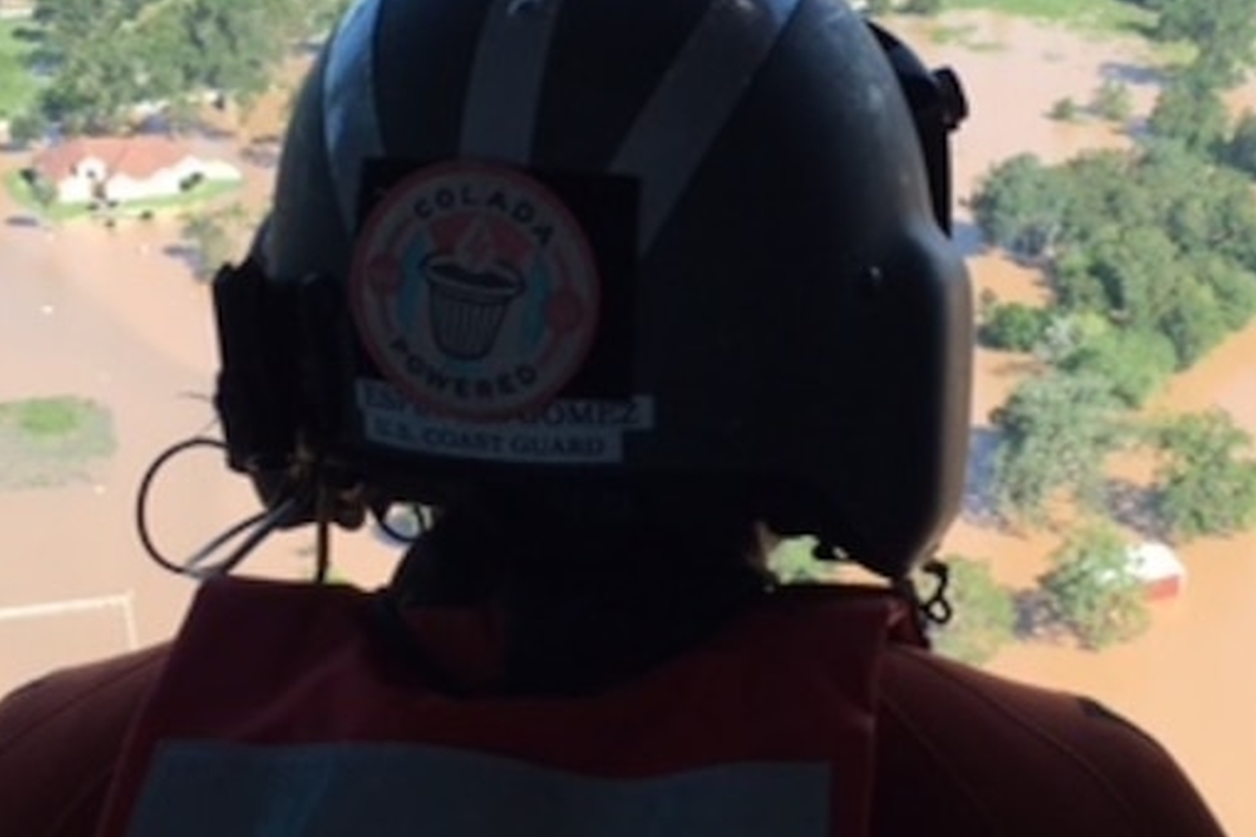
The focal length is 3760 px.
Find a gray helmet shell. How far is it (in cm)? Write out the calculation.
Pixel: (631, 235)
Edges: (326, 50), (964, 436)
Span in pixels = √((964 − 326)² + (436 − 50)²) = 746 px
Real span ≈ 27.8 cm
Depth = focal length × real span / span in pixels = 3760 × 27.8 / 746 = 140.1 cm
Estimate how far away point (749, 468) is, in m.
1.413
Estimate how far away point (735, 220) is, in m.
1.401
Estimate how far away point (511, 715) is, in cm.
123.9
